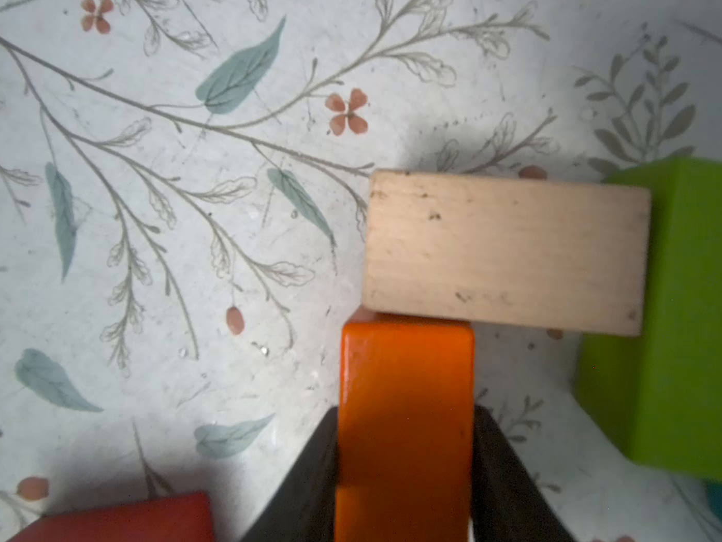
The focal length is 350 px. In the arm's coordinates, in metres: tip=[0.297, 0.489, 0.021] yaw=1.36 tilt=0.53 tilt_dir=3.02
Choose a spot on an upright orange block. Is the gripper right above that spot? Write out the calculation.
Upright orange block: pixel (406, 410)
Going straight down, the gripper lands at: (412, 428)
Gap right in the picture ≈ -0.001 m
Gap up in the picture ≈ 0.013 m
Picture right, in the arm's axes = (cos(yaw), sin(yaw)) = (cos(1.36), sin(1.36)) = (0.209, 0.978)
Picture up, in the arm's axes = (-sin(yaw), cos(yaw)) = (-0.978, 0.209)
Move = gap right × picture right + gap up × picture up = -0.001 × (0.209, 0.978) + 0.013 × (-0.978, 0.209) = (-0.013, 0.002) m
Target = tip + move = (0.297, 0.489) + (-0.013, 0.002) = (0.284, 0.491) m
Distance to move = √((-0.013)² + 0.002²) = 0.013 m
Lined up (within 0.02 m)? 0.013 < 0.02, so yes
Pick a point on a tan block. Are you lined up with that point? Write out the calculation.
Tan block: pixel (504, 250)
Going straight down, the gripper lands at: (412, 428)
Gap right in the picture ≈ 0.021 m
Gap up in the picture ≈ 0.045 m
Picture right, in the arm's axes = (cos(yaw), sin(yaw)) = (cos(1.36), sin(1.36)) = (0.209, 0.978)
Picture up, in the arm's axes = (-sin(yaw), cos(yaw)) = (-0.978, 0.209)
Move = gap right × picture right + gap up × picture up = 0.021 × (0.209, 0.978) + 0.045 × (-0.978, 0.209) = (-0.040, 0.030) m
Target = tip + move = (0.297, 0.489) + (-0.040, 0.030) = (0.257, 0.519) m
Distance to move = √((-0.040)² + 0.030²) = 0.050 m
Lined up (within 0.02 m)? 0.050 ≥ 0.02, so no
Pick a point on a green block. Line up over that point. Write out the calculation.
Green block: pixel (698, 317)
Going straight down, the gripper lands at: (412, 428)
Gap right in the picture ≈ 0.059 m
Gap up in the picture ≈ 0.033 m
Picture right, in the arm's axes = (cos(yaw), sin(yaw)) = (cos(1.36), sin(1.36)) = (0.209, 0.978)
Picture up, in the arm's axes = (-sin(yaw), cos(yaw)) = (-0.978, 0.209)
Move = gap right × picture right + gap up × picture up = 0.059 × (0.209, 0.978) + 0.033 × (-0.978, 0.209) = (-0.020, 0.065) m
Target = tip + move = (0.297, 0.489) + (-0.020, 0.065) = (0.277, 0.554) m
Distance to move = √((-0.020)² + 0.065²) = 0.068 m
Already lined up (within 0.02 m)? 0.068 ≥ 0.02, so no
